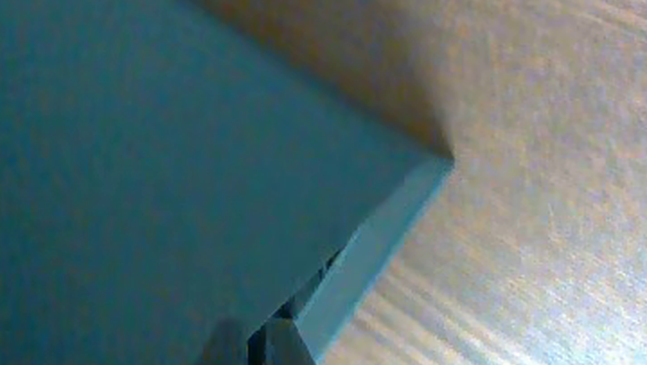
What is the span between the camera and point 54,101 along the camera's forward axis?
0.174 meters

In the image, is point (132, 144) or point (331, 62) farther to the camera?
point (331, 62)

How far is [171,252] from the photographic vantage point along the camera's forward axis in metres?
0.155

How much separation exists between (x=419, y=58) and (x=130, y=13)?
130 millimetres

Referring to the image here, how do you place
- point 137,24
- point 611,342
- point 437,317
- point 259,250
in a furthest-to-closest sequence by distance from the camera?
point 437,317 → point 611,342 → point 137,24 → point 259,250

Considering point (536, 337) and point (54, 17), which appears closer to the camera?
point (54, 17)

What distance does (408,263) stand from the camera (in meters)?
0.276

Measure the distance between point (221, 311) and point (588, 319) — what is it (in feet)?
0.550

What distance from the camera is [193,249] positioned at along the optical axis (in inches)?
6.23

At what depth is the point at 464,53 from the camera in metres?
0.262

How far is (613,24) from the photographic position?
0.793 ft

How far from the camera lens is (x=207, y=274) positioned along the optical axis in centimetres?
15.5

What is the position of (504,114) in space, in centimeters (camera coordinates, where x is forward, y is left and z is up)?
(25.8, -7.6, 3.0)

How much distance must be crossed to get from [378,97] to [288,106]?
84 millimetres

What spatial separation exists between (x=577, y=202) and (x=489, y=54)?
0.231 ft

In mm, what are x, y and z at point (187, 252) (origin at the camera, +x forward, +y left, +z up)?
(157, 37, -19)

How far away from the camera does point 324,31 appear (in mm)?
283

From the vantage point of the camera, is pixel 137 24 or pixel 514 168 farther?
pixel 514 168

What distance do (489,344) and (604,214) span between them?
0.072 m

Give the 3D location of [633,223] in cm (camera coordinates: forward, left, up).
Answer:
(24.4, -12.0, -1.5)

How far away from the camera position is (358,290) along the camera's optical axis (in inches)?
11.02

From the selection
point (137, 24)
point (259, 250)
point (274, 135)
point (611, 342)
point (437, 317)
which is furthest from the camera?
point (437, 317)

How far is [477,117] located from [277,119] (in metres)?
0.105
